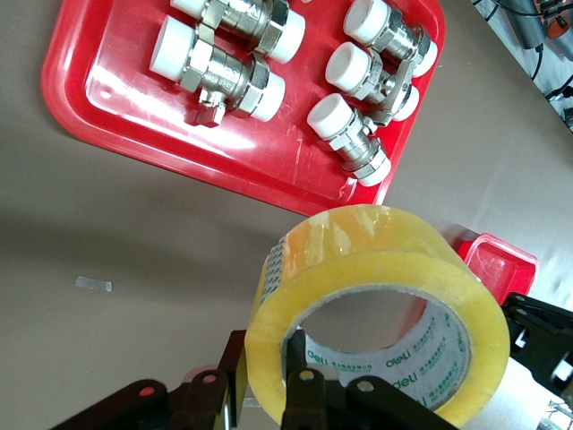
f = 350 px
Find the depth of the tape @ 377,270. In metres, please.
around 0.129 m
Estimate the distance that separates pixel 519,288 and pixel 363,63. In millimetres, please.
around 566 mm
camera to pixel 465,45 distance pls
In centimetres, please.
around 45.0 cm
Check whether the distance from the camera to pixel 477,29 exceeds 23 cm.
yes
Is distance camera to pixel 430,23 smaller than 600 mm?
yes
